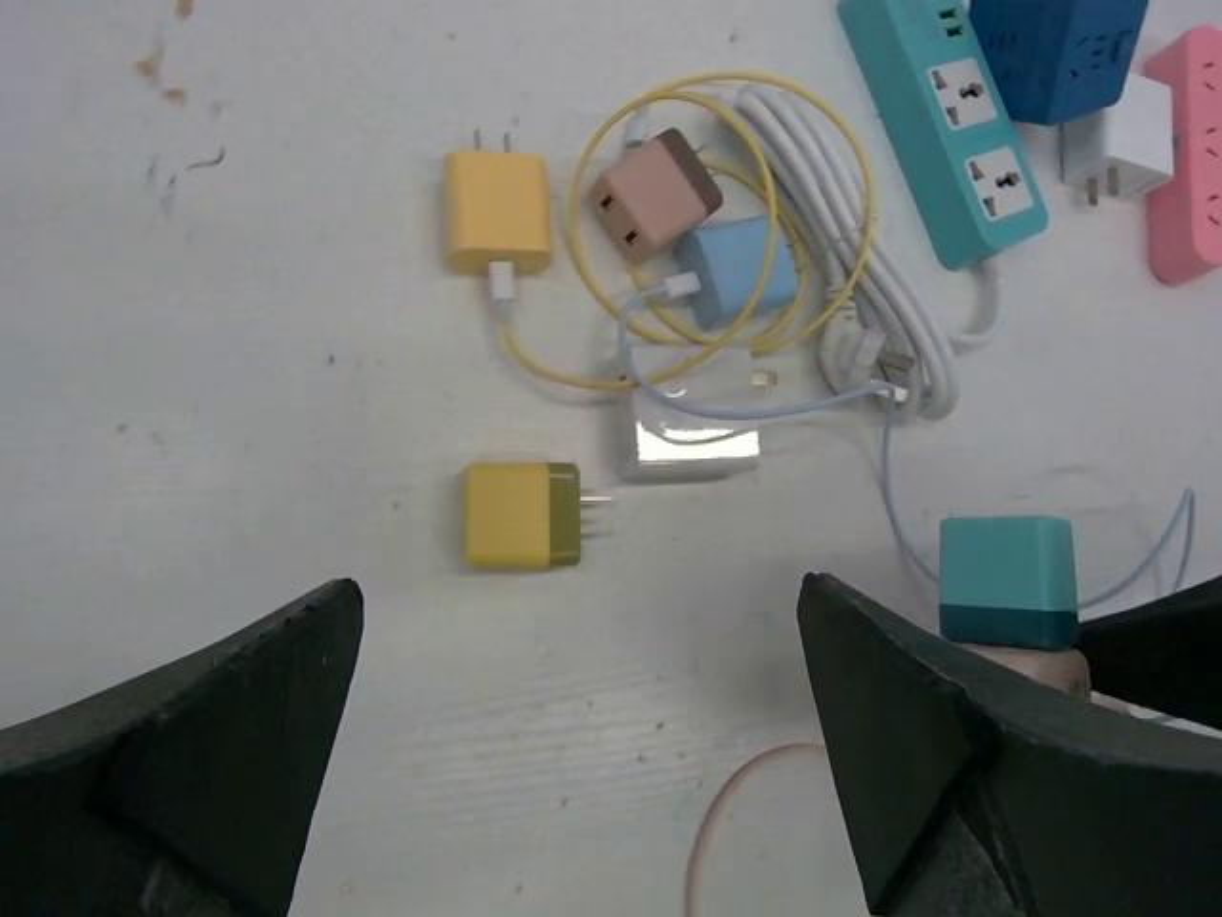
If the image is turned a quarter turn clockwise, does the yellow plug at x=499, y=201 end up lower or higher than the white adapter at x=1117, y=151?
higher
If the picture were mirrored horizontally, on which side of the beige cube socket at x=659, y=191 would the teal plug at x=1007, y=564 show up, left or right?
left
Which side of the white adapter, left or right as the camera sees it, would you poke so that it slides closer to the beige cube socket?
right
In the camera's view, should the gripper head left or right to get from the yellow plug at x=499, y=201 to the teal plug at x=1007, y=564?
right
